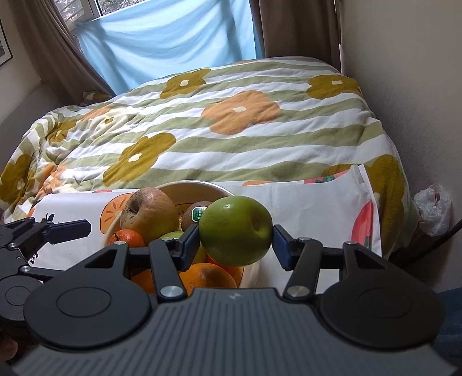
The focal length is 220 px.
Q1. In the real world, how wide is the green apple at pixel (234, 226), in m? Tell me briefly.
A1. 0.044 m

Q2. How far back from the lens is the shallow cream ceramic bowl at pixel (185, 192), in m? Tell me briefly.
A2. Looks like 0.279 m.

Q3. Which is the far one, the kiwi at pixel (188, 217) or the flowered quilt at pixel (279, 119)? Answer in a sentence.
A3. The flowered quilt is deeper.

